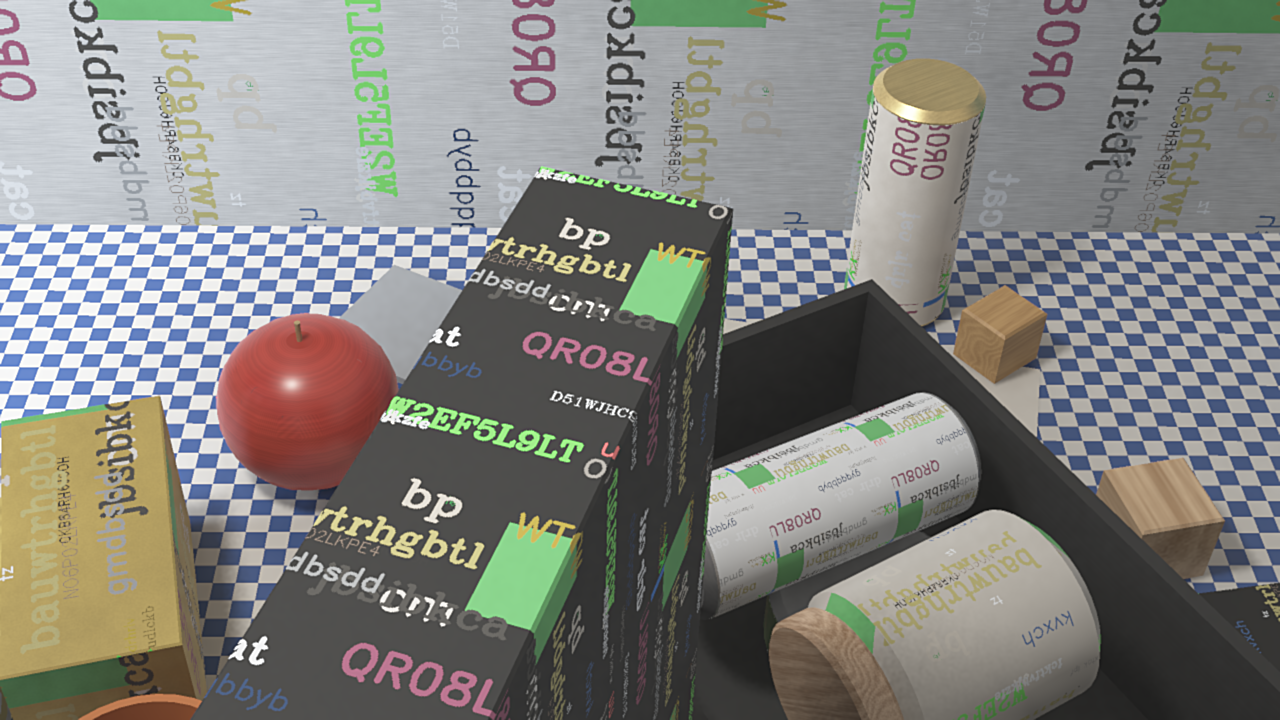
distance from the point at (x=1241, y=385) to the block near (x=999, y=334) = 13.1 centimetres
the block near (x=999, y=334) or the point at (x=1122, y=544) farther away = The block near (x=999, y=334)
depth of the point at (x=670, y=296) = 38.9 centimetres
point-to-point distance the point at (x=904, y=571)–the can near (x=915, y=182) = 25.0 centimetres
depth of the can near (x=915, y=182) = 78.0 centimetres
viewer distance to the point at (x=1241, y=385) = 82.3 centimetres
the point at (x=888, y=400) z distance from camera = 76.8 centimetres
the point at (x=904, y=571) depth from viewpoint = 59.1 centimetres
